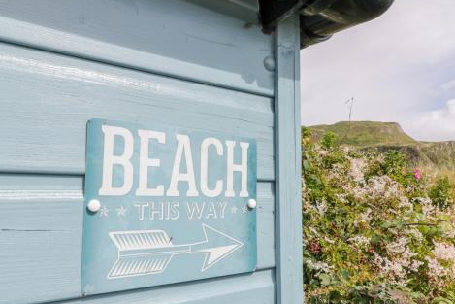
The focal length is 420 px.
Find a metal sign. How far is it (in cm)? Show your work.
Pixel: (166, 205)
Endpoints: (84, 222), (255, 187)
Size in the image = sqrt((255 - 84)^2 + (222 - 187)^2) = 175 px
Actual size: about 26.0 cm
Distance from the camera = focal length * actual size / size in the image = 420 * 26.0 / 175 = 62.4 cm
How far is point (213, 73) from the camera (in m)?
0.707
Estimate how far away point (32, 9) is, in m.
0.563
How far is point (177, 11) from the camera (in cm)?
67.6
